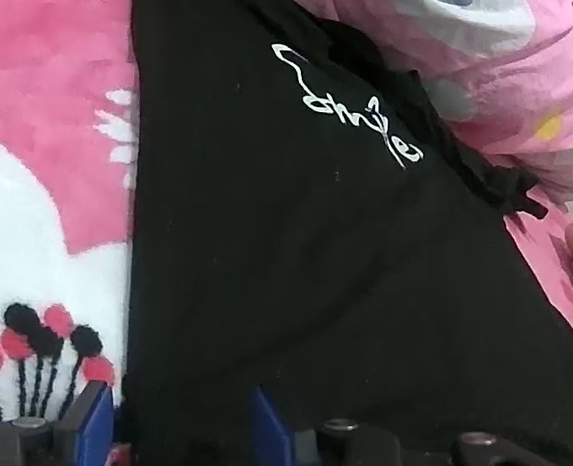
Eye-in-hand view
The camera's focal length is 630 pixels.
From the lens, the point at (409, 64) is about 62.3 centimetres away.
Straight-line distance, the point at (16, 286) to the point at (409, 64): 53.4 centimetres.
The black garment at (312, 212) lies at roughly 33.3 centimetres from the camera.
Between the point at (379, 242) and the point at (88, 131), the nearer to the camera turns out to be the point at (88, 131).
